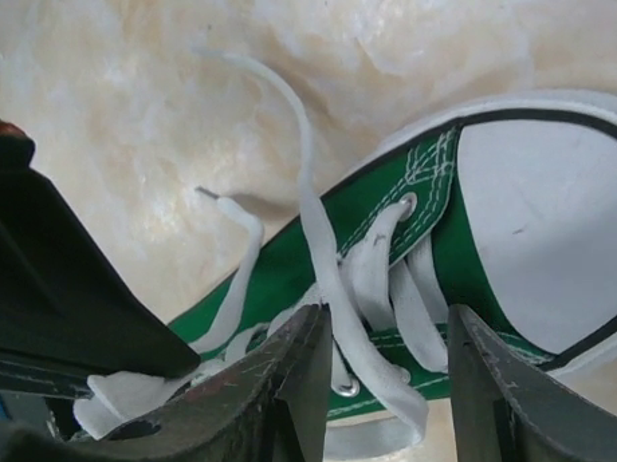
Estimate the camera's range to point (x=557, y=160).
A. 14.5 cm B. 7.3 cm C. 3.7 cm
A
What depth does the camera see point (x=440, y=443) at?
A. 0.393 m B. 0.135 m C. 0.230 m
C
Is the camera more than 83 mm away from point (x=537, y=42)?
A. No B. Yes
B
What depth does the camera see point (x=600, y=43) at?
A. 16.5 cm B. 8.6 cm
A
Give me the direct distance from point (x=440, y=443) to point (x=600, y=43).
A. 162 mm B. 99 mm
A
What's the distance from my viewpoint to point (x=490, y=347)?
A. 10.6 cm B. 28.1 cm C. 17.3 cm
A
